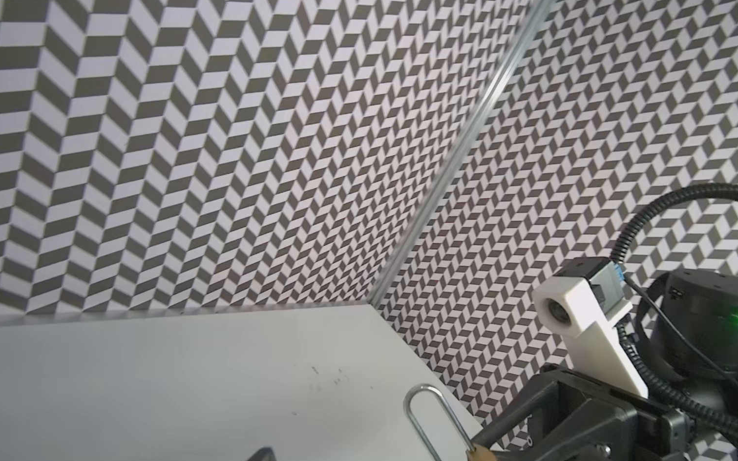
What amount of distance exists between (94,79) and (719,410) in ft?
2.00

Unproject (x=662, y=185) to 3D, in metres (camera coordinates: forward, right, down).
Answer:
(0.570, 0.570, -0.088)

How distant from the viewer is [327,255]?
754 mm

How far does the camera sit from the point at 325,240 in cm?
72.7

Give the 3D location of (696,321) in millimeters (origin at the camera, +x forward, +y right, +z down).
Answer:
(178, 214, 53)

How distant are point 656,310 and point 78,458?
0.52m

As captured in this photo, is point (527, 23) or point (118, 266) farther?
point (527, 23)

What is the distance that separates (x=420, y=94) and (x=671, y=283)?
1.862 feet

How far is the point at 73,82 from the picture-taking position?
16.19 inches

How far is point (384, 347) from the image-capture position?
737 millimetres

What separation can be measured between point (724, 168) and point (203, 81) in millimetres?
840

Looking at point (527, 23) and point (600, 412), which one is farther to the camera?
point (527, 23)

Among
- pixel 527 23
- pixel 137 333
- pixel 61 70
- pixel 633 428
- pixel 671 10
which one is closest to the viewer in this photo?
pixel 633 428

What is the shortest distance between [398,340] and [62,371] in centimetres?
57.5

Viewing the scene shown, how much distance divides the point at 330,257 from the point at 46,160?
17.38 inches

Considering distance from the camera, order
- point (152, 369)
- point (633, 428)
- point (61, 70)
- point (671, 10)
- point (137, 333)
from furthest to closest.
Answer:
point (671, 10) > point (137, 333) > point (152, 369) > point (61, 70) > point (633, 428)

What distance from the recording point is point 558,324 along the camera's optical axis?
0.628 ft

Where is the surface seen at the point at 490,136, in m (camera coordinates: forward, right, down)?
(0.799, 0.304, -0.214)

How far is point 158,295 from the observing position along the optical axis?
56.3 centimetres

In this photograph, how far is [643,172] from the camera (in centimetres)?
59.2

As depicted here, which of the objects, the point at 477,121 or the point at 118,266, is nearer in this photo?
the point at 118,266

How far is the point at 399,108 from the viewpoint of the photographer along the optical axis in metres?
0.67

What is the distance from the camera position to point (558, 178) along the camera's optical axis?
0.69 m
